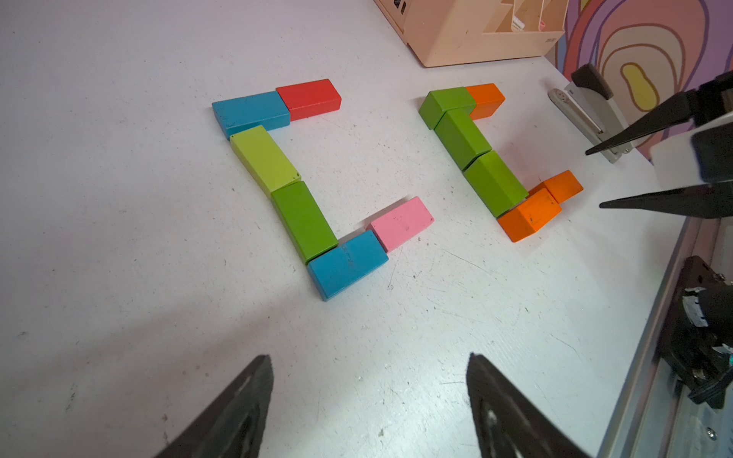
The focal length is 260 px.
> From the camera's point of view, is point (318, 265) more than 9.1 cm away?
Yep
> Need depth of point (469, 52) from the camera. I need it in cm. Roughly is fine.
38 cm
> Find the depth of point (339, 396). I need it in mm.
175 mm
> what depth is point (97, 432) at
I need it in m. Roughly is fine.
0.14 m
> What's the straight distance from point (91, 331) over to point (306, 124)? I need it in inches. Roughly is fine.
9 in
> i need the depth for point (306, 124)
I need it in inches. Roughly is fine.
10 in
